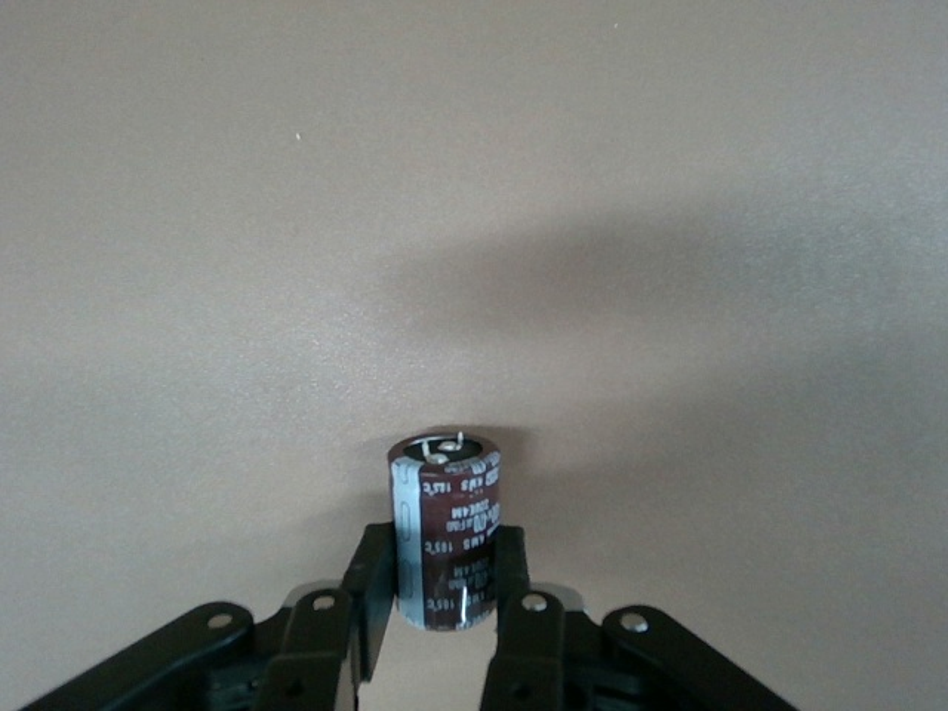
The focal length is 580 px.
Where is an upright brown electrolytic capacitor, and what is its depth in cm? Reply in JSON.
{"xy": [445, 525], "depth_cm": 14.5}
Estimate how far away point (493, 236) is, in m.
0.172
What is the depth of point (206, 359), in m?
0.182
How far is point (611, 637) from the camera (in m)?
0.107
